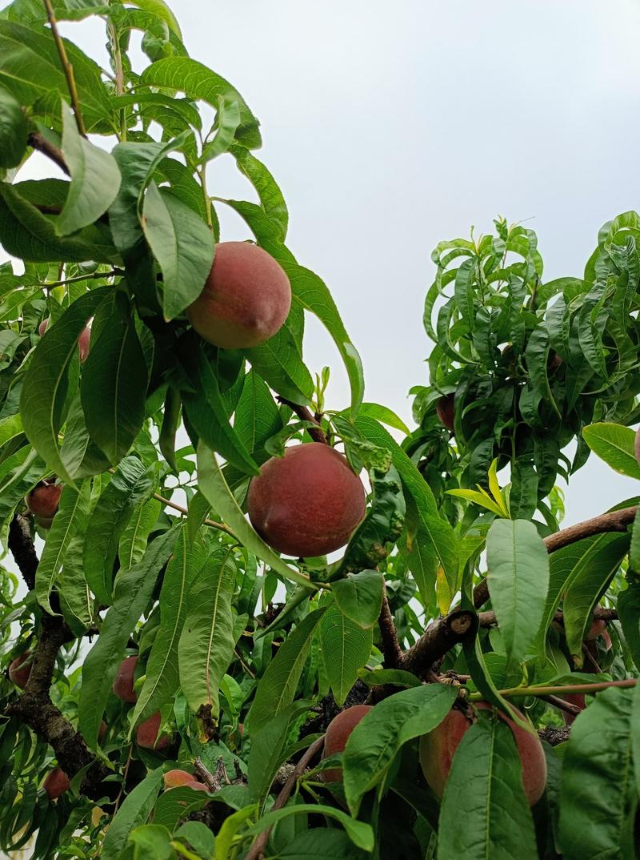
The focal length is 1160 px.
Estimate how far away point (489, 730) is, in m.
0.567
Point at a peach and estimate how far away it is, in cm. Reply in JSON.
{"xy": [453, 736], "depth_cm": 59.6}
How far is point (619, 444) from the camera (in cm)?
65.7
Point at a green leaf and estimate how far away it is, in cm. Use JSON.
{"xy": [119, 632], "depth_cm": 75.3}
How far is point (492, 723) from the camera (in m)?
0.570
